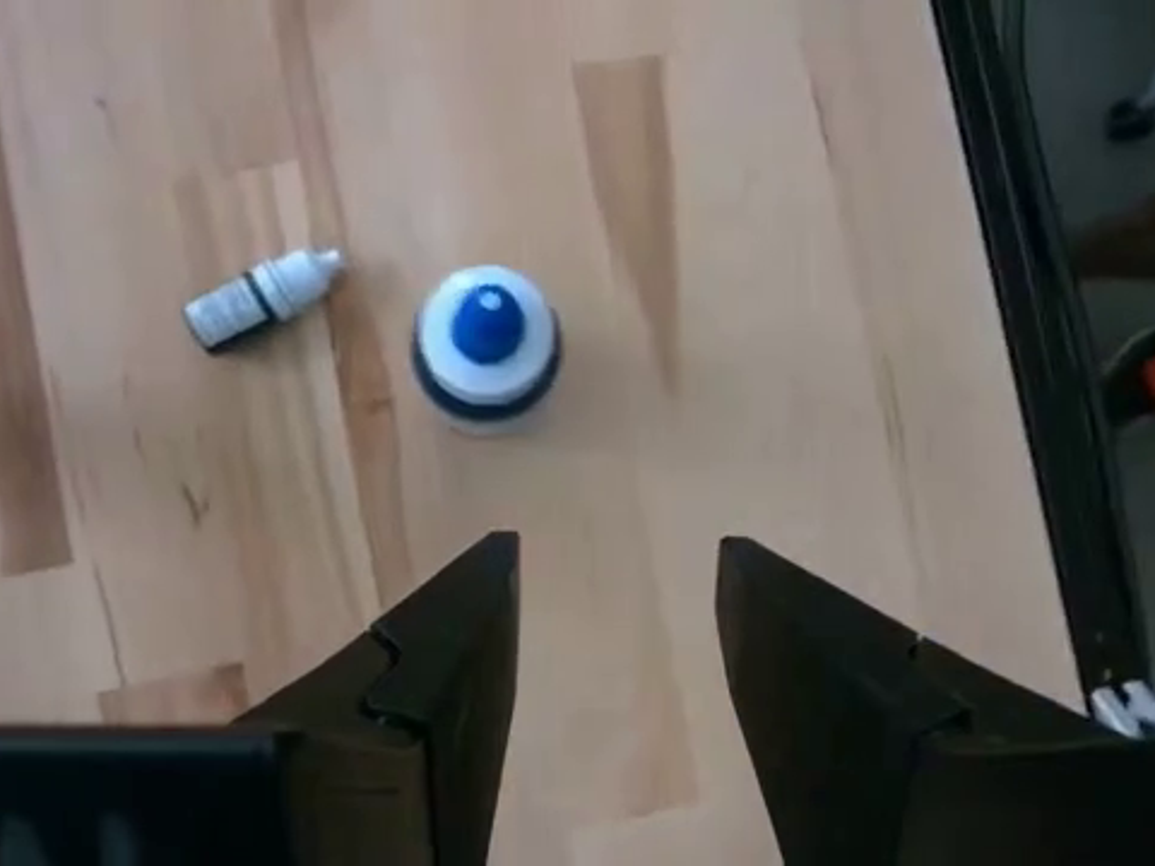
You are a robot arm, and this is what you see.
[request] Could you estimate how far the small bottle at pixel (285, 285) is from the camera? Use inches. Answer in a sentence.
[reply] Seen from the camera, the small bottle at pixel (285, 285) lies at a depth of 9.3 in.
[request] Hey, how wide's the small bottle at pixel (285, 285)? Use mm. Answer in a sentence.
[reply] Width-wise, the small bottle at pixel (285, 285) comes in at 18 mm.
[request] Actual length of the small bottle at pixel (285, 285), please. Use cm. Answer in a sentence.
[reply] The actual length of the small bottle at pixel (285, 285) is close to 4.8 cm.
